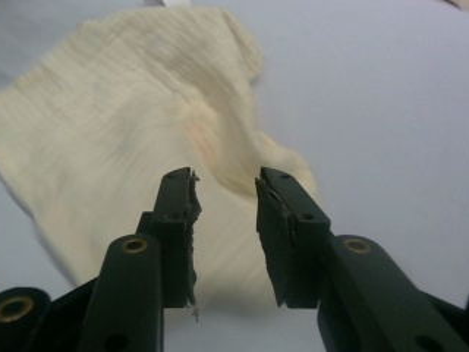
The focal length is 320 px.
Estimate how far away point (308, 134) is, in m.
0.26
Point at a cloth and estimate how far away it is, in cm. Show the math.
Pixel: (131, 110)
Endpoints: (55, 252), (256, 110)
Apparent size = sqrt((256 - 55)**2 + (252 - 110)**2) = 246 px
Real size ~ 18.8 cm
Depth = focal length * real size / apparent size = 320 * 18.8 / 246 = 24.5 cm
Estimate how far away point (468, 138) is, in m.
0.26
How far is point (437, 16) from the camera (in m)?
0.34
